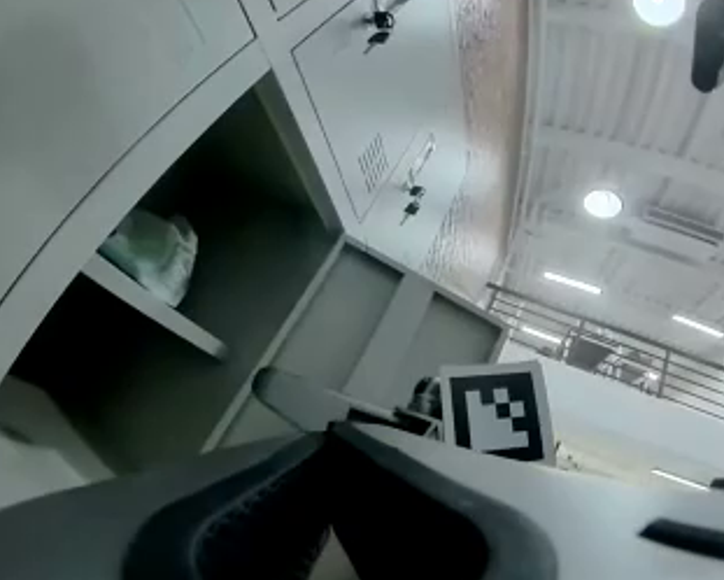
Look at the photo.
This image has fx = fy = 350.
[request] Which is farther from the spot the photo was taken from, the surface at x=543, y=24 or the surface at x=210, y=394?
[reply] From the camera's viewpoint, the farther of the surface at x=543, y=24 and the surface at x=210, y=394 is the surface at x=543, y=24.
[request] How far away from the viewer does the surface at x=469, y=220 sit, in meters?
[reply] The distance between the camera and the surface at x=469, y=220 comes out to 2.84 m.
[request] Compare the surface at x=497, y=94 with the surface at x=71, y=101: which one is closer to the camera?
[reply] Of the surface at x=497, y=94 and the surface at x=71, y=101, the lower depth value goes to the surface at x=71, y=101.
